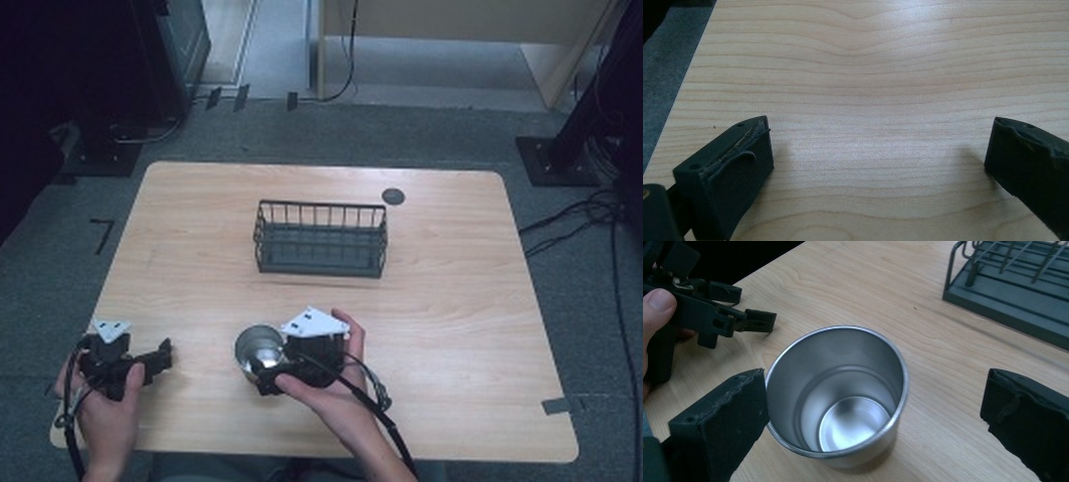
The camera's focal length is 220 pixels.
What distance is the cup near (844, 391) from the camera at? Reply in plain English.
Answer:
The distance between the lens and the cup near (844, 391) is 18.6 centimetres.
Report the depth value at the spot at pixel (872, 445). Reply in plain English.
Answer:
The distance from the camera to the spot at pixel (872, 445) comes out to 10.2 centimetres.
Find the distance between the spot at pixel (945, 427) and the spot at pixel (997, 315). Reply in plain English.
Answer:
The straight-line distance between the spot at pixel (945, 427) and the spot at pixel (997, 315) is 13.4 centimetres.
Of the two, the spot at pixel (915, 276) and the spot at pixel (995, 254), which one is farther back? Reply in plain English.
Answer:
Out of the spot at pixel (915, 276) and the spot at pixel (995, 254), the one further from the camera is the spot at pixel (915, 276).
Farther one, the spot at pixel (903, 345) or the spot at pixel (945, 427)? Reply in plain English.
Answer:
In terms of distance to the camera, between the spot at pixel (903, 345) and the spot at pixel (945, 427) the larger belongs to the spot at pixel (903, 345).
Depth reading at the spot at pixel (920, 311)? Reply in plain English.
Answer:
The range from the camera to the spot at pixel (920, 311) is 25.2 centimetres.
